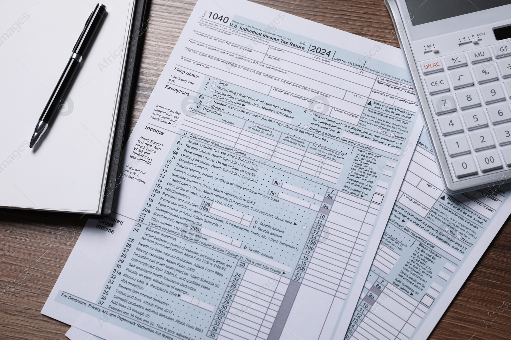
Q: how wide would u say the black pen at column 69, row 71 is
(Unit: cm)
A: About 1.0 cm
Q: How long is the pen clip at column 84, row 30 please (cm)?
A: About 4.3 cm
Q: How far does the black pen at column 69, row 71 extend at its longest (cm)?
A: About 13.3 cm
Q: depth from camera for the pen clip at column 84, row 30
(Unit: cm)
A: About 34.0 cm
